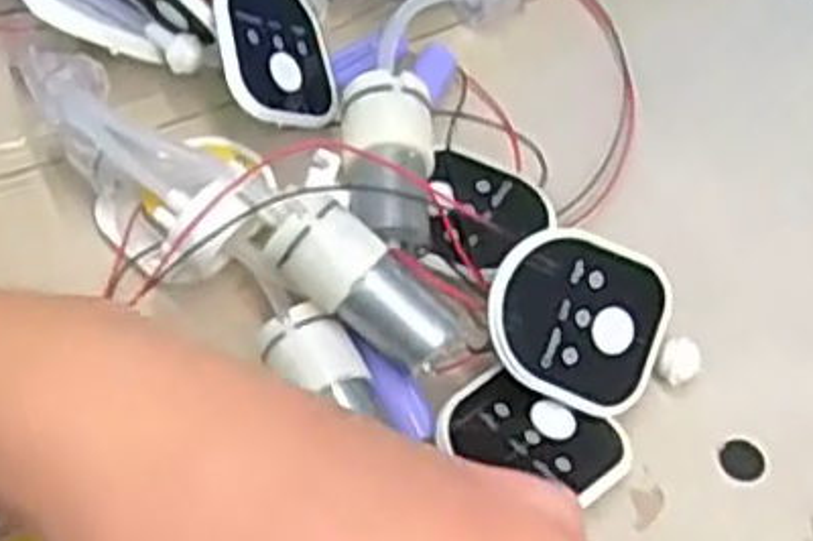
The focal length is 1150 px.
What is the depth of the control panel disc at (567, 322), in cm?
34.2
